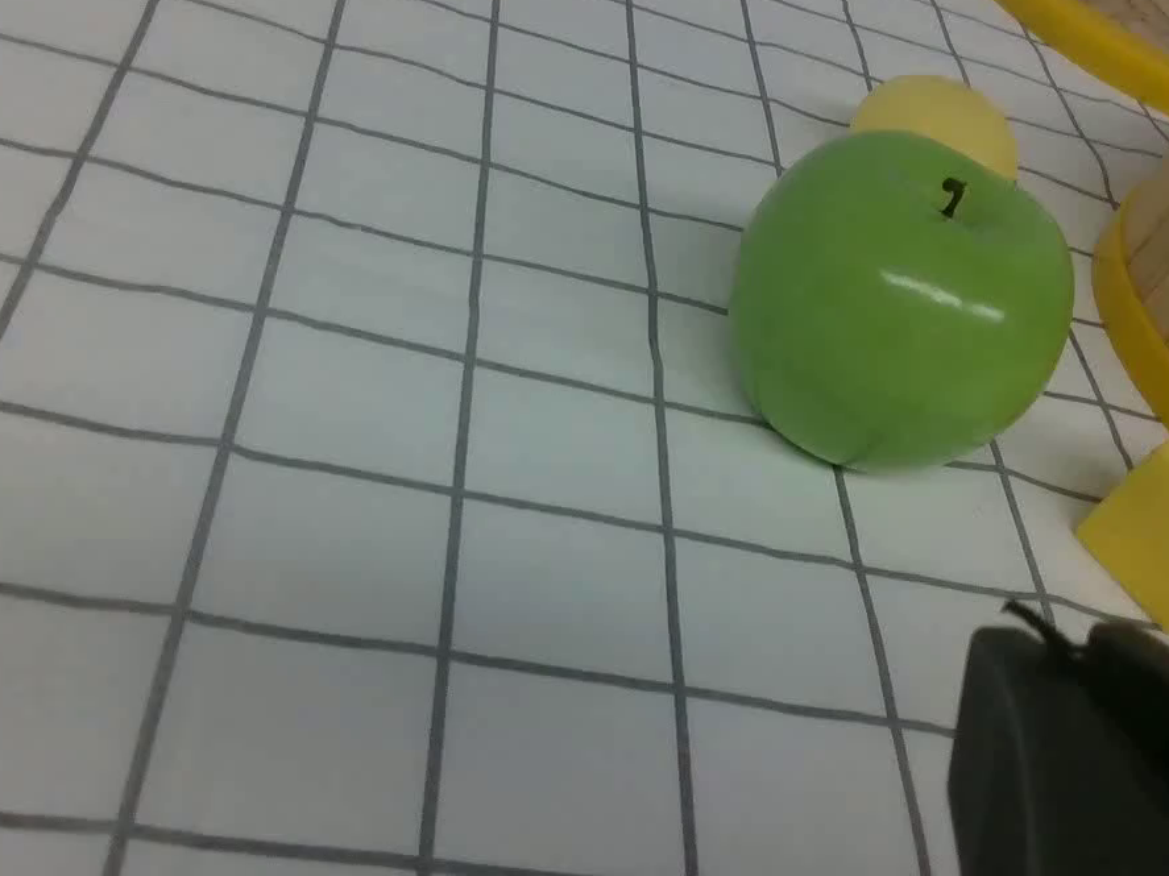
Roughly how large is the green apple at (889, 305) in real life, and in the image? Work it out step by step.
Real span ≈ 7.5 cm
Edge pixels: (744, 233), (1045, 383)
Span in the image = √((1045 - 744)² + (383 - 233)²) = 336 px
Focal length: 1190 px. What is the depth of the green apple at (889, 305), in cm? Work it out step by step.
Distance = focal length · real span / span in the image = 1190 · 7.5 / 336 = 26.6 cm
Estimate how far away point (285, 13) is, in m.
0.342
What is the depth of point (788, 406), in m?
0.274
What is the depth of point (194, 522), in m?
0.222
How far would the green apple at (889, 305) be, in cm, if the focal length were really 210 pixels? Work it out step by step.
Distance = focal length · real span / span in the image = 210 · 7.5 / 336 = 4.7 cm
